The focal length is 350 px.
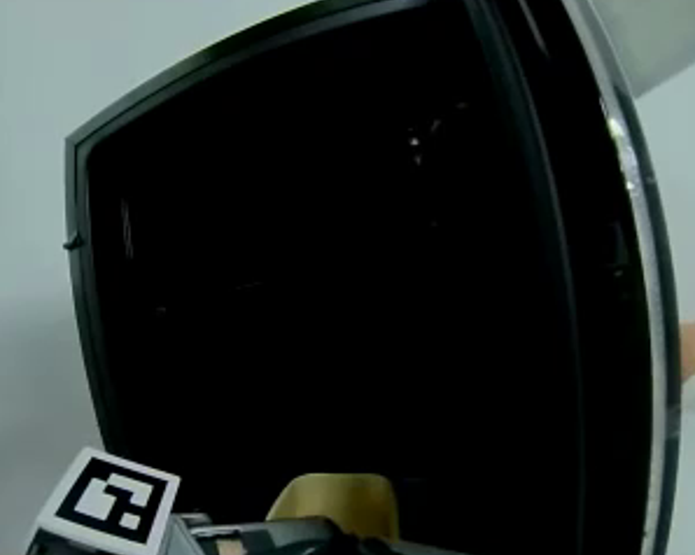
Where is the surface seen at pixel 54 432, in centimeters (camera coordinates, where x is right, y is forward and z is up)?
(-48.1, 43.6, -22.2)

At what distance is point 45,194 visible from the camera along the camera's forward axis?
1.809ft

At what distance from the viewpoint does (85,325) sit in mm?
265

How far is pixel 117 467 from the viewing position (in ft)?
0.55

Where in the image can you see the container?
[334, 497]

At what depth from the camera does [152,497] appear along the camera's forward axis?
160mm

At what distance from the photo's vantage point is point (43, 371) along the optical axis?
460mm

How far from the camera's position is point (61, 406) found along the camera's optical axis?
455mm

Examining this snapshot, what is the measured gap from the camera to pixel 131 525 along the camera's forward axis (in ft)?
0.44

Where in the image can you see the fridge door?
(588, 129)

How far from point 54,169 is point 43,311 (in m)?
0.27

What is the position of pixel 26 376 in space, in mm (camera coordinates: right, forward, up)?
(-528, 445, -130)

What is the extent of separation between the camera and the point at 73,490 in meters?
0.14
